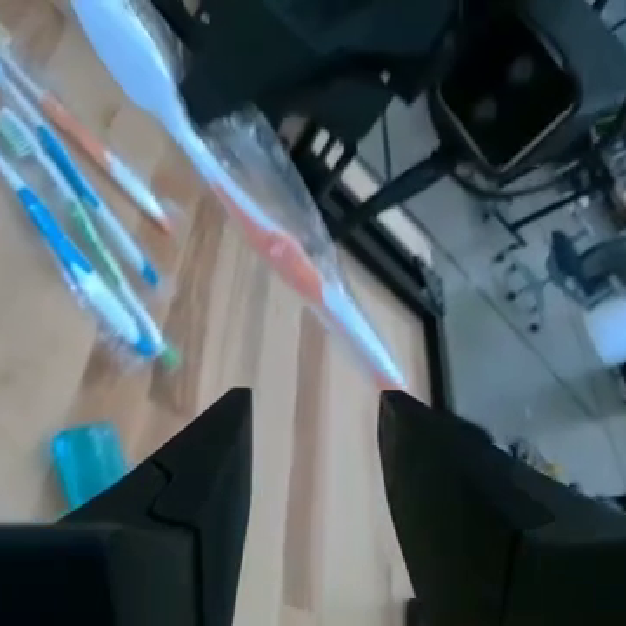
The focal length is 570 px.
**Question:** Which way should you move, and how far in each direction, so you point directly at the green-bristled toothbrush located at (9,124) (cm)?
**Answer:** left by 16.1 centimetres / up by 4.4 centimetres

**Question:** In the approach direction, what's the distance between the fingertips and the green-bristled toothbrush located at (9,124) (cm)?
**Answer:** ~25.7 centimetres

